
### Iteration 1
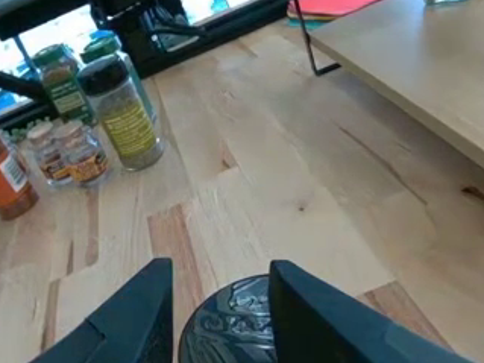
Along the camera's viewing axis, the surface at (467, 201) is 0.305 m out.

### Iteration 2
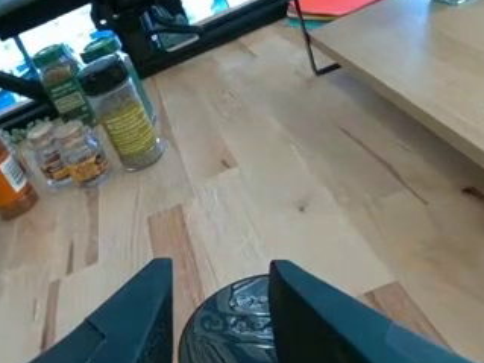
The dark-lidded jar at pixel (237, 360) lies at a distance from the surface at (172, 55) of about 0.640 m.
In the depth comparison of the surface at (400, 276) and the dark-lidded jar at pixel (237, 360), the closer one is the dark-lidded jar at pixel (237, 360).
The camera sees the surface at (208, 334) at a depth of 0.130 m.
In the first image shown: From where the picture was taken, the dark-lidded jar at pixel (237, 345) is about 0.125 m away.

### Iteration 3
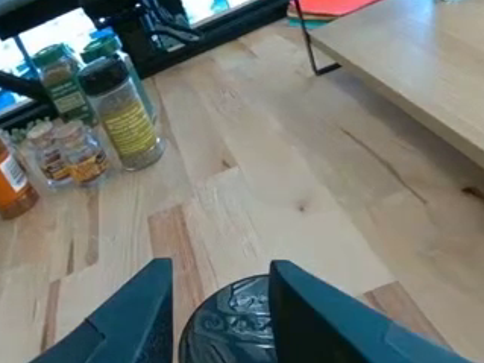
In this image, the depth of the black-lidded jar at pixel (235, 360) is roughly 0.117 m.
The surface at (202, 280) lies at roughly 0.316 m from the camera.
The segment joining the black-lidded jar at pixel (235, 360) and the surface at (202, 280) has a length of 0.202 m.
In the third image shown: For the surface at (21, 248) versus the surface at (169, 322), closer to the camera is the surface at (169, 322).

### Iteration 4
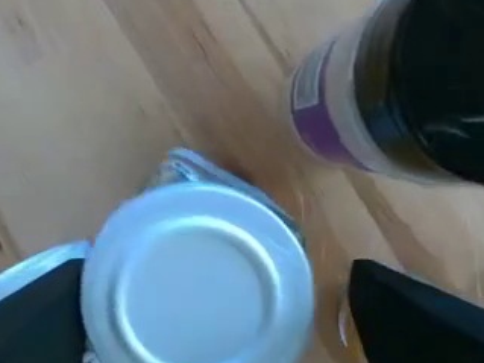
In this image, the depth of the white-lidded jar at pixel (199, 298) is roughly 0.089 m.
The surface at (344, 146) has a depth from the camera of 0.131 m.

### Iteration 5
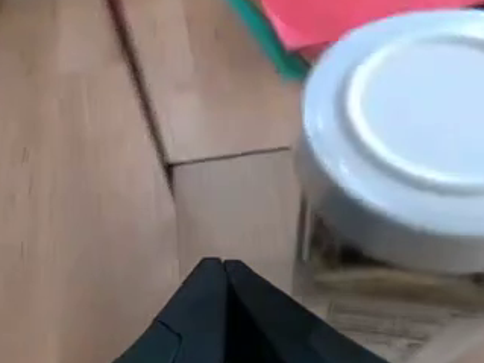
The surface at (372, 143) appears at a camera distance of 0.076 m.

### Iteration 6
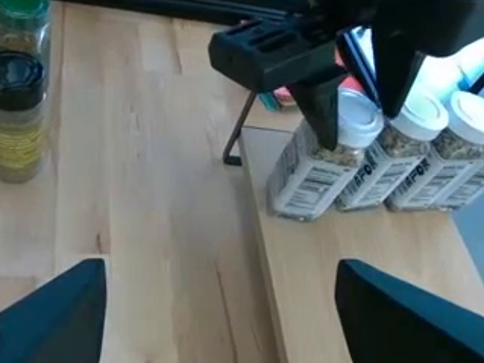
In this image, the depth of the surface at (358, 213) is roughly 0.442 m.
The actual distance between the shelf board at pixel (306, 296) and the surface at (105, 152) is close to 0.221 m.
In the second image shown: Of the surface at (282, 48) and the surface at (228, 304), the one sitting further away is the surface at (282, 48).
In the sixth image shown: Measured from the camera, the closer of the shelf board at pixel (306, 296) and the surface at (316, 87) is the surface at (316, 87).
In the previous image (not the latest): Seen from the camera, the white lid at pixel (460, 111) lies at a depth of 0.079 m.
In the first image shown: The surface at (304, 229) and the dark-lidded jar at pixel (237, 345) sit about 0.207 m from each other.
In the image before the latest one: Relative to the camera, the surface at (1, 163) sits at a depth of 0.271 m.
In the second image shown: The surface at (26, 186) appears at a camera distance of 0.480 m.
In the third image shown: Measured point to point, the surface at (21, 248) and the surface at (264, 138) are 0.241 m apart.
